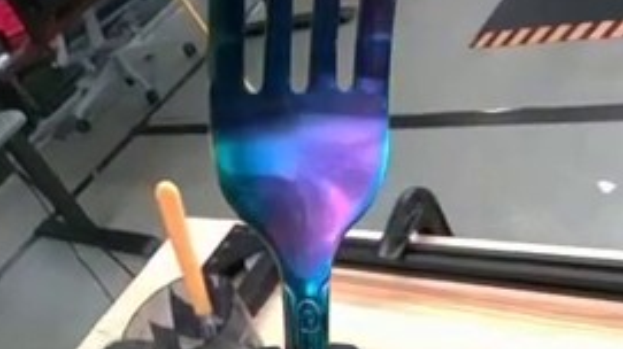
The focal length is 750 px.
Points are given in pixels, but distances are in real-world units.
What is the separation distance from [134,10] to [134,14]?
0.026 m

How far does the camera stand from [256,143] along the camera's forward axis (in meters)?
0.105

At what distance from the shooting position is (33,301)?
8.915 ft

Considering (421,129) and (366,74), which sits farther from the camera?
(421,129)

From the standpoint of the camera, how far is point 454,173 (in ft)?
7.456

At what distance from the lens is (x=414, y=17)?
3.238 m

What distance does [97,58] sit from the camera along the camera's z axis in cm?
397.0

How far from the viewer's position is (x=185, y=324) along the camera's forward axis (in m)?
0.499

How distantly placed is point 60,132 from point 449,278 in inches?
143.22

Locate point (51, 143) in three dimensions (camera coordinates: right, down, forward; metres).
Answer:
(-1.396, -0.168, 3.929)

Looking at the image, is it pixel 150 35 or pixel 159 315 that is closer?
pixel 159 315

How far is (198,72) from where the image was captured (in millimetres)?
3823

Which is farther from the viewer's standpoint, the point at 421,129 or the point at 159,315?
the point at 421,129

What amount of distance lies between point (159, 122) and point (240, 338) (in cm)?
315.5

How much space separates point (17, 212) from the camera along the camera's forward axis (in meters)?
3.380

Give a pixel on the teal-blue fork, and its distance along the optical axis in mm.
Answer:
[302,159], 106 mm

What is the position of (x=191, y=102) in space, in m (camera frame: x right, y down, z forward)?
(-0.574, -0.340, 3.570)

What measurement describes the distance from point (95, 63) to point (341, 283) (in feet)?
11.882
